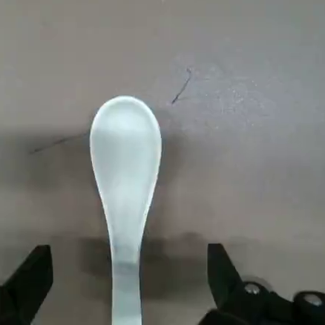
Report fingertip-to-spoon at column 125, row 162 range. A rough figure will do. Reply in plain English.
Answer: 0.05 m in a straight line.
